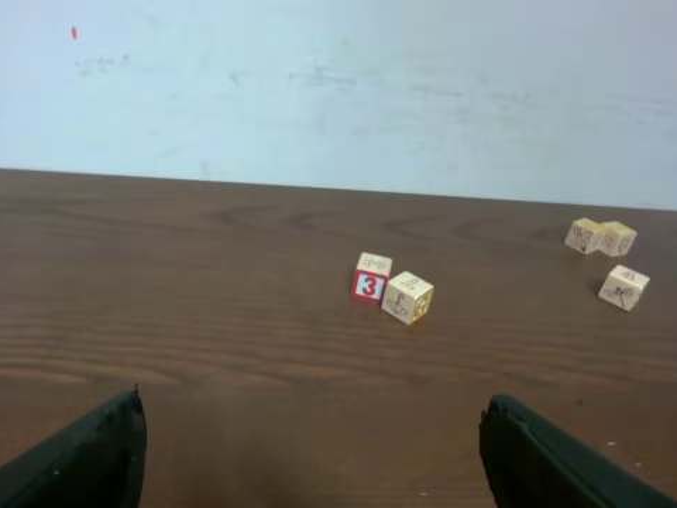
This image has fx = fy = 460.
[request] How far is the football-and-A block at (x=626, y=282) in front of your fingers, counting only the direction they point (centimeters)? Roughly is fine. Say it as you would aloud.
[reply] thirty-one centimetres
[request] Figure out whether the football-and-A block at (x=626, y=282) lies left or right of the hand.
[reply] right
